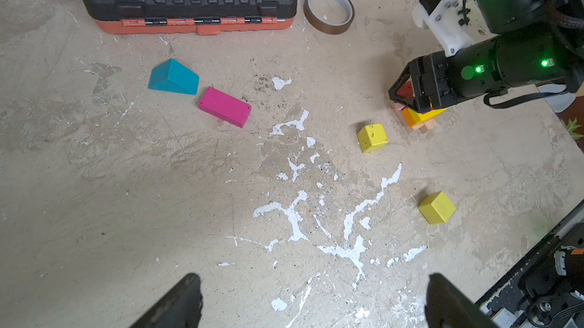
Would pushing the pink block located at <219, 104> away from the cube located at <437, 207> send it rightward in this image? no
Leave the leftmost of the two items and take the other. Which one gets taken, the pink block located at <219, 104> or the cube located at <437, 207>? the cube
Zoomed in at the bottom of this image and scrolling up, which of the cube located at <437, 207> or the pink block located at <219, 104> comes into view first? the cube
